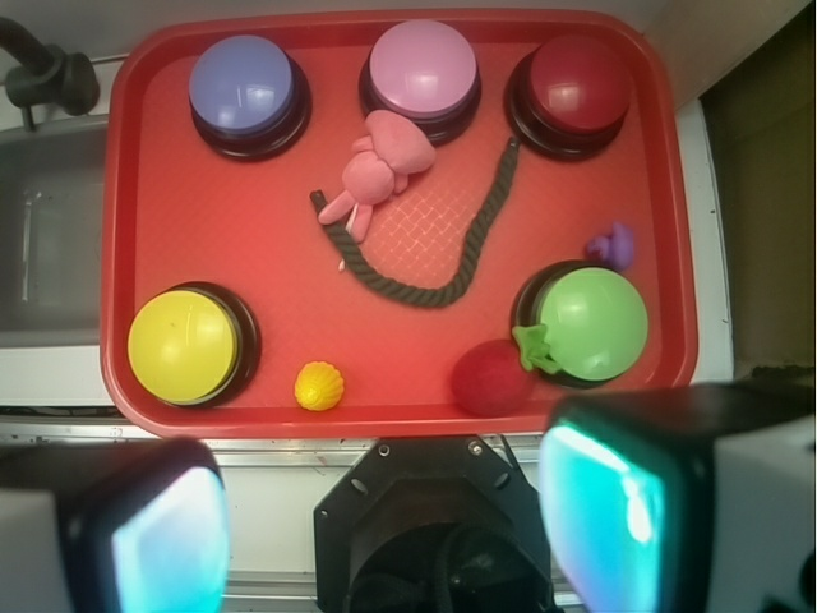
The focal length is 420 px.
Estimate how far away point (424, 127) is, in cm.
28.0
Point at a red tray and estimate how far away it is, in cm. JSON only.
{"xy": [383, 401], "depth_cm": 28.5}
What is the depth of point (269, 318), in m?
0.288
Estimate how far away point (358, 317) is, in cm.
28.9
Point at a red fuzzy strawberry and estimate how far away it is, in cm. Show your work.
Position in the image: (492, 376)
Opposite edges: (471, 350), (508, 414)
Apparent span = sqrt((508 - 471)^2 + (414 - 350)^2) = 74 px
Actual span: about 4.5 cm
Depth = focal length * actual span / apparent span = 420 * 4.5 / 74 = 25.5 cm
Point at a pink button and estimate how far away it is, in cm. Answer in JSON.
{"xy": [423, 70], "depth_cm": 27.0}
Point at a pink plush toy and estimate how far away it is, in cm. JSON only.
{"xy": [378, 174], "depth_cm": 26.9}
